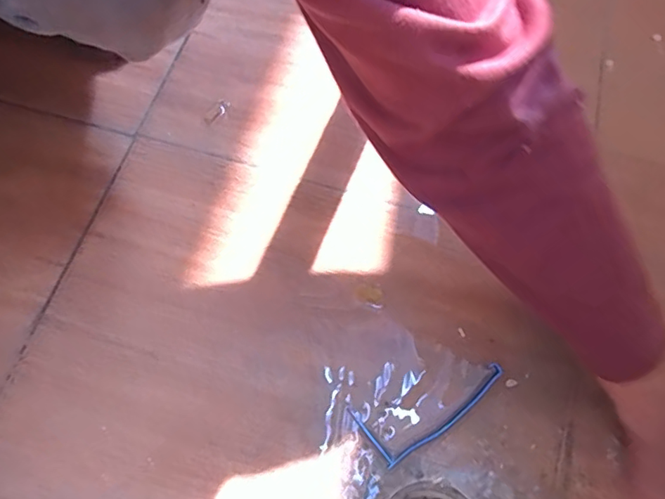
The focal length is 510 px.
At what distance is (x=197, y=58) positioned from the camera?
1.605ft

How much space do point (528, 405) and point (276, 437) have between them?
184 mm

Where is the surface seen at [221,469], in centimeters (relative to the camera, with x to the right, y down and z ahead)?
(-7.5, 14.7, 34.5)

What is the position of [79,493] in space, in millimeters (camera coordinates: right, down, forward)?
(-165, 159, 334)

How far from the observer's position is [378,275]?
407 millimetres

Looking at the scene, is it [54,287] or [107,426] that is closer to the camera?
[107,426]

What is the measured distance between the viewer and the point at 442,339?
15.42 inches

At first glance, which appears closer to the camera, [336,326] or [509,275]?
[509,275]

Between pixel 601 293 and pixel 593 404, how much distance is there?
0.127 meters

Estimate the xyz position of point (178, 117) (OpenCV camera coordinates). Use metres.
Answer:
(-0.137, -0.118, 0.457)

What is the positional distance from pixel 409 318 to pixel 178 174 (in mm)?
225

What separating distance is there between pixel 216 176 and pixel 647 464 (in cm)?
37.3

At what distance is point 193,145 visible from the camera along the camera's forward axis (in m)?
0.446

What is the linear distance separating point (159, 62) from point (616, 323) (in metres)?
0.434

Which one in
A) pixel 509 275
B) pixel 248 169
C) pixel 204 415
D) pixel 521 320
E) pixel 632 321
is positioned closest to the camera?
pixel 632 321

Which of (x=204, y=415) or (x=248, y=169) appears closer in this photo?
(x=204, y=415)

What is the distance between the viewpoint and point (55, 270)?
395 mm

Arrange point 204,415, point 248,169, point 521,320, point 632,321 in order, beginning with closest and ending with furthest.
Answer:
point 632,321
point 204,415
point 521,320
point 248,169

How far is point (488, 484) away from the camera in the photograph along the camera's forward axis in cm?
35.3

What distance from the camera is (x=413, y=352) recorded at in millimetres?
384

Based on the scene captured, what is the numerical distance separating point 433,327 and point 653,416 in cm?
15.0

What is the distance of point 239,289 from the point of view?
0.397m

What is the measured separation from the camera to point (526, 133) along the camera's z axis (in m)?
0.255
